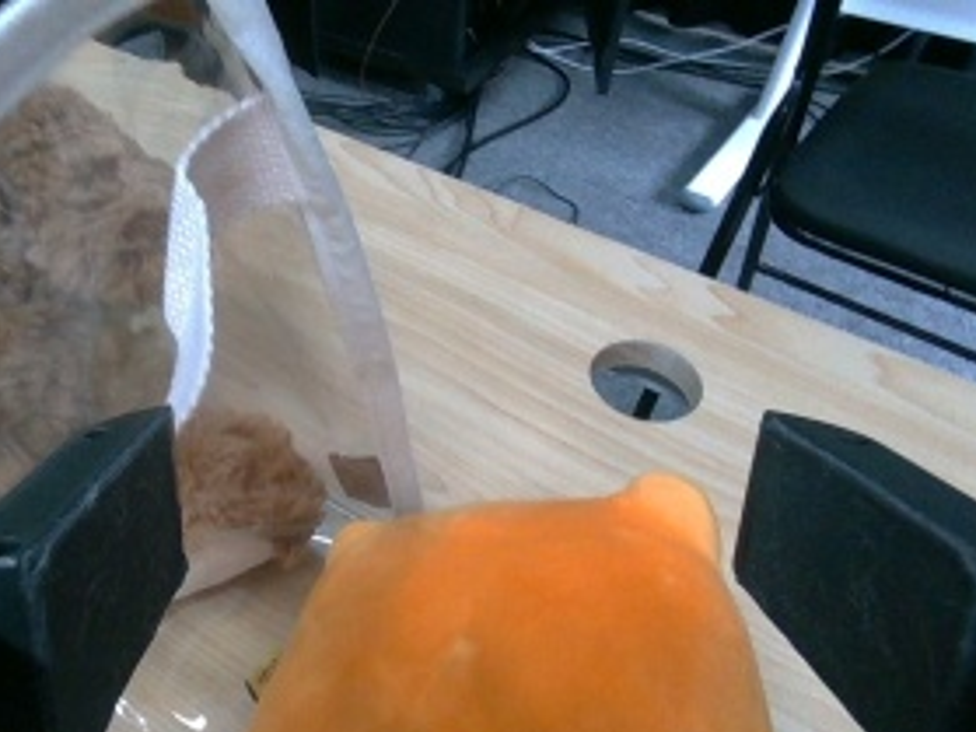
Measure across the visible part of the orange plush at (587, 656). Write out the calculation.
Physical span ≈ 10.9 cm
Endpoints: (281, 656), (753, 656)
Apparent span = 753 - 281 = 472 px
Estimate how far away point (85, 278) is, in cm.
21.6
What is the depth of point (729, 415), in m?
0.328
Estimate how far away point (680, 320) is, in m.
0.367
